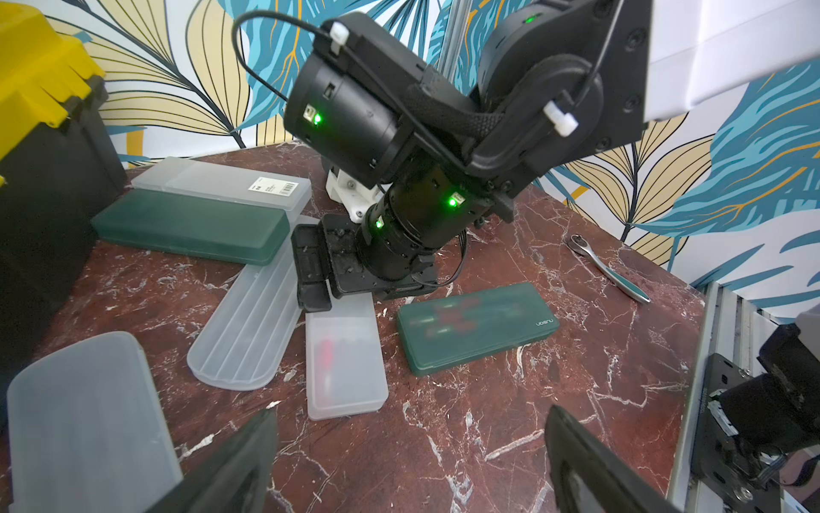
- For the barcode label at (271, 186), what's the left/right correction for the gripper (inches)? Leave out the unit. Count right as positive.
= -7.4
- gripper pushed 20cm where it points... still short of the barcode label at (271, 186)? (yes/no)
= yes
